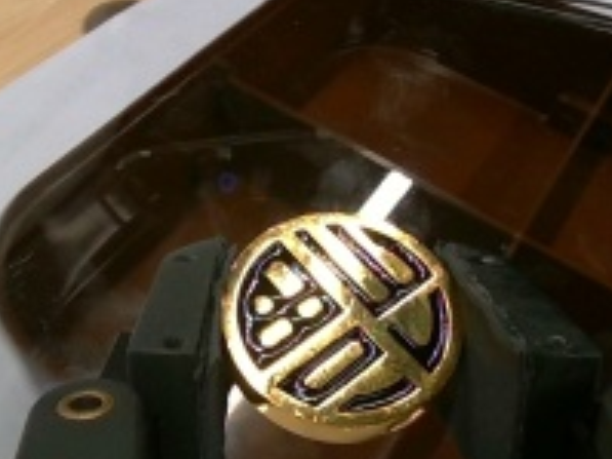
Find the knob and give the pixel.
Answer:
(339, 324)

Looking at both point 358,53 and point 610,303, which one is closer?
point 610,303

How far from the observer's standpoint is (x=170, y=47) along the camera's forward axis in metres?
0.342

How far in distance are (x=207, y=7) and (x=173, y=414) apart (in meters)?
0.328

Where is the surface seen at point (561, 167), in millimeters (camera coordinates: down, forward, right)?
(-28, 310, 116)

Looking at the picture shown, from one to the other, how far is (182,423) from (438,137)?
26.3cm

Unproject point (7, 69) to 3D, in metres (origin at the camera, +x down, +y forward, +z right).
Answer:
(-0.079, 0.325, -0.147)

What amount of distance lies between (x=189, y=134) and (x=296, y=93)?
74 mm

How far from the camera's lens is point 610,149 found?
31.8 centimetres

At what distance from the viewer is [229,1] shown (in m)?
0.371

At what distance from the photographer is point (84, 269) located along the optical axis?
0.238m

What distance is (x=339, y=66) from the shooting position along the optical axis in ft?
1.107

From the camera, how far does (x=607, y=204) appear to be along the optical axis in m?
0.300

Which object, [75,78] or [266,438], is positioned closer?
[266,438]

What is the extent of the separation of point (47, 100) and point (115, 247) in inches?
4.17

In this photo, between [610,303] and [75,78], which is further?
[75,78]

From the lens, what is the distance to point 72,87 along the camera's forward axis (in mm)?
316

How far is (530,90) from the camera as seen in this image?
328 millimetres
